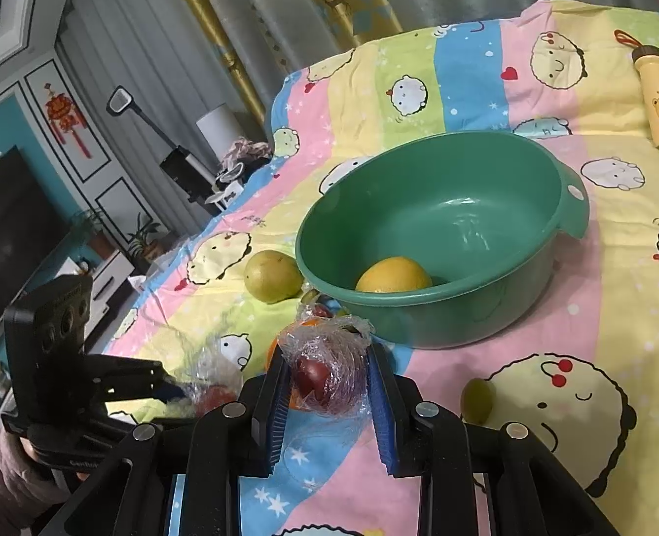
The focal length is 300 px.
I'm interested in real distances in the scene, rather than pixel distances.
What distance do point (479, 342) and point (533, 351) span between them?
1.48 inches

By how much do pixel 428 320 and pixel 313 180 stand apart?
0.44 meters

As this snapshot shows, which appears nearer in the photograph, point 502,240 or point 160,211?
point 502,240

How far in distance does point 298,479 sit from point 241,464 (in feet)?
0.39

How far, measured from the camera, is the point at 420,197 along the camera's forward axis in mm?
298

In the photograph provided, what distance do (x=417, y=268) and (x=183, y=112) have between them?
1.65 meters

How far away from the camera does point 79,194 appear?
1741 millimetres

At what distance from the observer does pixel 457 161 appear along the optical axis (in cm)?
26.0

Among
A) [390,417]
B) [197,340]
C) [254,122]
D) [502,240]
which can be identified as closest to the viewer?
[390,417]

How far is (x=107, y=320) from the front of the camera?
1693mm

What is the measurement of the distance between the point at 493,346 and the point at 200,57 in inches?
60.19

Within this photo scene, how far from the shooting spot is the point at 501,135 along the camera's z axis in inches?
8.28

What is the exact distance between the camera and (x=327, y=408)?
101 millimetres

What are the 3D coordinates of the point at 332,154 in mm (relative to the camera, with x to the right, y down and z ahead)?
(6, -239, 610)

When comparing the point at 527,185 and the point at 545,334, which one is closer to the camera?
the point at 545,334

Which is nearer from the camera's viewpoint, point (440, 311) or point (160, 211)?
point (440, 311)

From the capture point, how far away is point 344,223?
279 mm

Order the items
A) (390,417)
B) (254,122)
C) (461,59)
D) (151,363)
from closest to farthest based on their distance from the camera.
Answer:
(390,417), (151,363), (461,59), (254,122)

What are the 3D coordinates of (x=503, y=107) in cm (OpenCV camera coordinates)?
(27.1, -25.1, 37.0)

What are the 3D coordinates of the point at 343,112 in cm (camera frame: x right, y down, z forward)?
(2.8, -31.7, 56.6)

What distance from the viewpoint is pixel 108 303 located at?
5.696 feet

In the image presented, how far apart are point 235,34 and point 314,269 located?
1.12 m

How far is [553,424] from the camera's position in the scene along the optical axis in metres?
0.11
